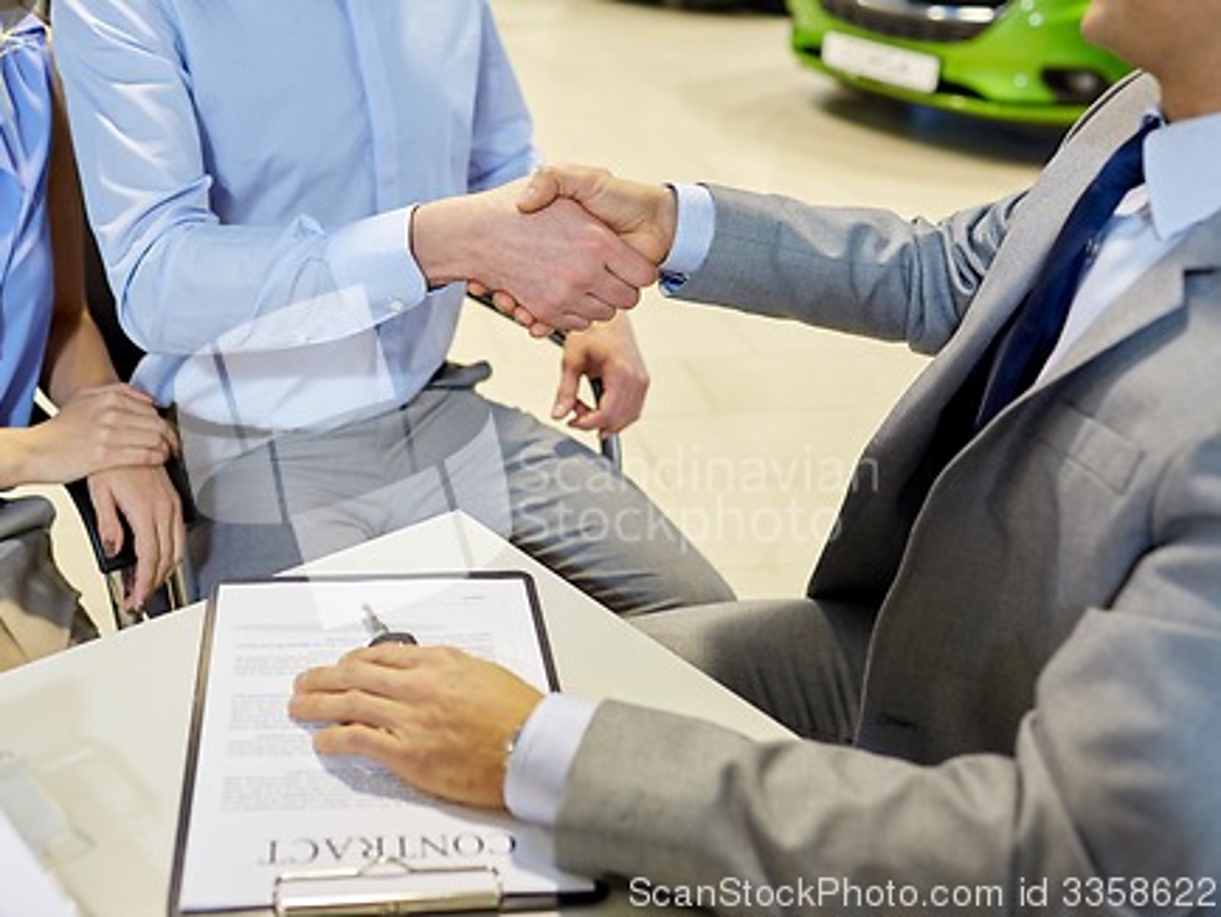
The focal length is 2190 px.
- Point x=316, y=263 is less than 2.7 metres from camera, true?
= yes
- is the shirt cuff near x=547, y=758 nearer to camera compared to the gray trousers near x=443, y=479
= yes
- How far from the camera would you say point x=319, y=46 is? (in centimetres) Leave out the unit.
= 192.2
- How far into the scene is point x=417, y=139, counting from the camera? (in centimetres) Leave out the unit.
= 199.5
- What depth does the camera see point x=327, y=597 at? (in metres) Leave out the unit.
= 1.580
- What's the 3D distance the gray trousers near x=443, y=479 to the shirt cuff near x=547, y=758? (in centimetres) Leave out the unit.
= 71.9
